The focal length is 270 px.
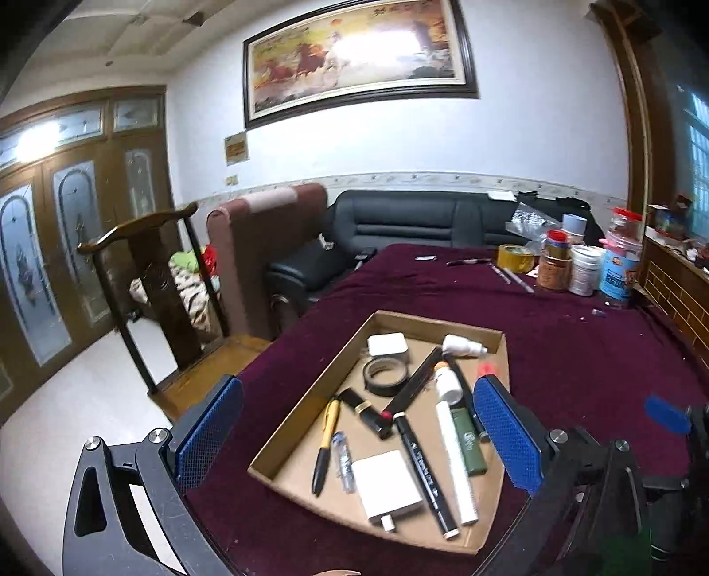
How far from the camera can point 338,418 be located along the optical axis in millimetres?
279

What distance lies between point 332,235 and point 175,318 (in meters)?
1.18

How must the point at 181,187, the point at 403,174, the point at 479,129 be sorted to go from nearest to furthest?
the point at 479,129, the point at 403,174, the point at 181,187

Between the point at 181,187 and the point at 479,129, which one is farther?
the point at 181,187

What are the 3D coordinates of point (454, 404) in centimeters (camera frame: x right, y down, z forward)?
(10.9, 11.5, 27.1)

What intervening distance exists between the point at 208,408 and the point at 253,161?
2.46 m

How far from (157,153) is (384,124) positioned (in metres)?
2.52

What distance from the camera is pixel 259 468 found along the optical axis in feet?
0.65

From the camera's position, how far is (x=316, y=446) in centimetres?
24.6

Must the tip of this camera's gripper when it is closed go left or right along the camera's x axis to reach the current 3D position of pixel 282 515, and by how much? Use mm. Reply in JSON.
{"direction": "left", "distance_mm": 63}

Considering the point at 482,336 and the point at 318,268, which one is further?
the point at 318,268

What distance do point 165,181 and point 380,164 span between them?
2.45 m

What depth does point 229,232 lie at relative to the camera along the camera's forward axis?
1177mm

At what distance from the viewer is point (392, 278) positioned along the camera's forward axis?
60.3 centimetres

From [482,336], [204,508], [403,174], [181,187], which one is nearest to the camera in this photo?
[204,508]

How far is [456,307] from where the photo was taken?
485 millimetres

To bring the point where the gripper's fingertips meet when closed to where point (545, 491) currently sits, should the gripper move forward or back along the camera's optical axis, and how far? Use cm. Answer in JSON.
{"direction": "back", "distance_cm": 8.9}

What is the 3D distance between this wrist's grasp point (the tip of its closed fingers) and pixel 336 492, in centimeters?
15.4

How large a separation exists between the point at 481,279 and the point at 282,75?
218.4 cm

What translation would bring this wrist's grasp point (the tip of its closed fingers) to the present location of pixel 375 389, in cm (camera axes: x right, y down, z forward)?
(2.3, 6.9, 17.3)

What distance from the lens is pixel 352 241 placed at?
5.483 ft

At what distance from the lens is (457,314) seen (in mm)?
462

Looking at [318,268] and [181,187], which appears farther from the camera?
[181,187]

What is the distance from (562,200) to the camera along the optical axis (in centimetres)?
126.9

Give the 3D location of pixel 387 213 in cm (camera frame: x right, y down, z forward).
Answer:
(18.9, -52.5, 159.5)

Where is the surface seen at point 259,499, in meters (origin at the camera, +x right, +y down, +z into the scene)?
(-0.087, 0.180, 0.185)

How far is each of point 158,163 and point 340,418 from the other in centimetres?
333.5
